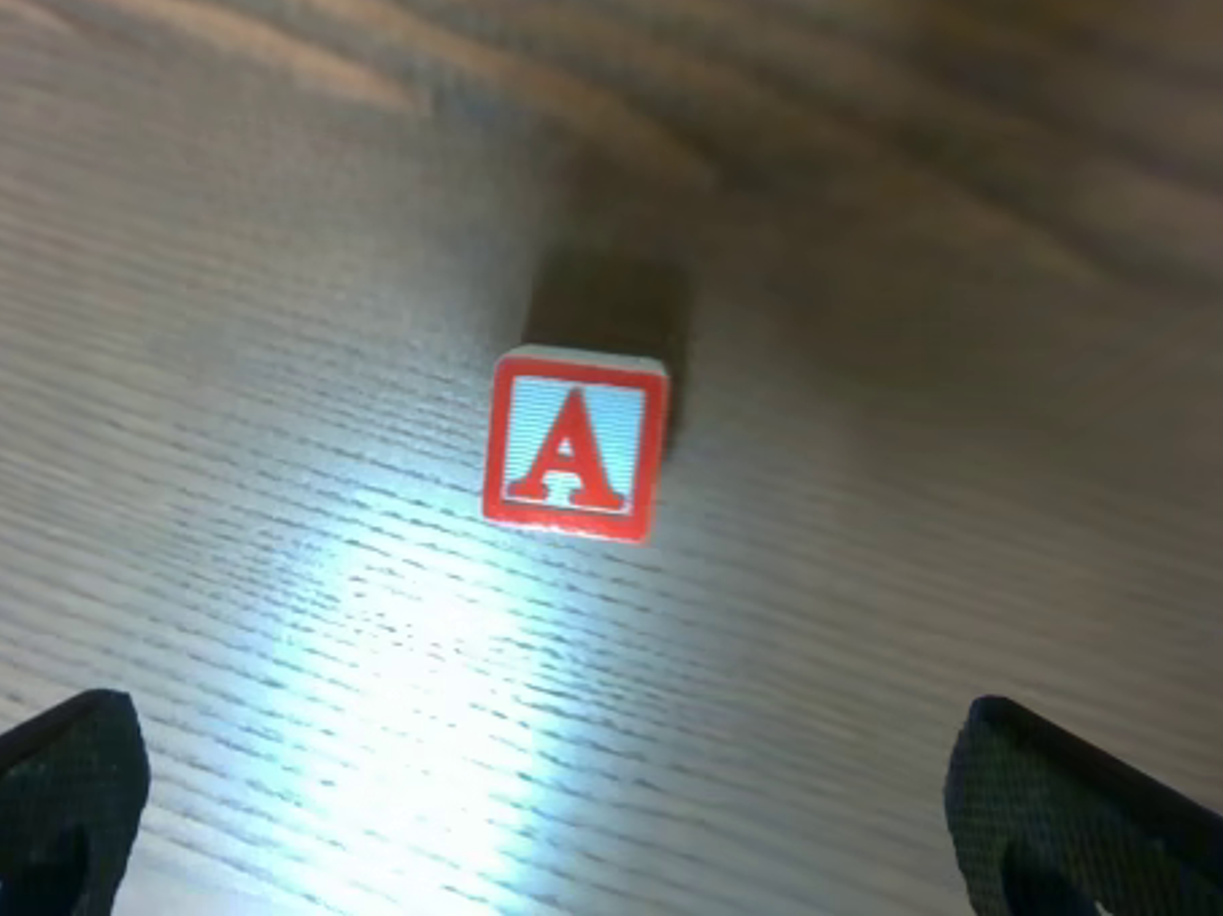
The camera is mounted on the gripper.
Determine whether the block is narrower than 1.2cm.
no
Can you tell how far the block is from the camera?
Roughly 14.9cm from the viewpoint.
